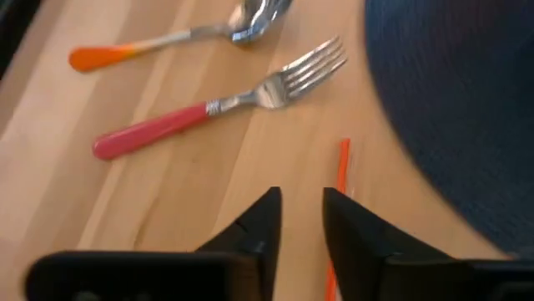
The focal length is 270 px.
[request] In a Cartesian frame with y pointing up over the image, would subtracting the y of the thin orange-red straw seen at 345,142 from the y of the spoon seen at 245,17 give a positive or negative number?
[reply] Positive
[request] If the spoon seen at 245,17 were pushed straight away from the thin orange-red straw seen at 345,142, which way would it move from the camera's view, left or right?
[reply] Left
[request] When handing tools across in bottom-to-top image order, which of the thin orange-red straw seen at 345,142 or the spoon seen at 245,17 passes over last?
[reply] The spoon
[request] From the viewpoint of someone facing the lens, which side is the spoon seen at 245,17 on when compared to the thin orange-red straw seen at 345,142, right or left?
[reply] Right
